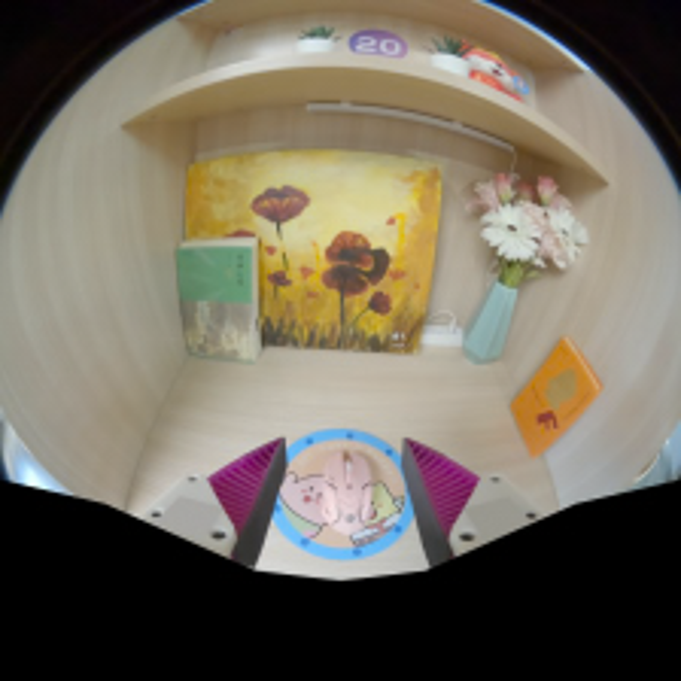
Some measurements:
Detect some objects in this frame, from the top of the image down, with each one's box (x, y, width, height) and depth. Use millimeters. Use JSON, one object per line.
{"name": "yellow flower painting", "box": [185, 149, 256, 204], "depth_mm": 455}
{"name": "white and pink flower", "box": [468, 173, 122, 113], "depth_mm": 326}
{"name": "green book", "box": [176, 237, 85, 125], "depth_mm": 452}
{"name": "light blue vase", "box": [462, 283, 55, 82], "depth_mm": 506}
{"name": "white power strip", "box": [420, 325, 42, 22], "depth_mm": 598}
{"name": "round blue cartoon coaster", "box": [274, 429, 139, 130], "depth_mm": 303}
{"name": "red and white toy figurine", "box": [319, 450, 55, 85], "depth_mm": 286}

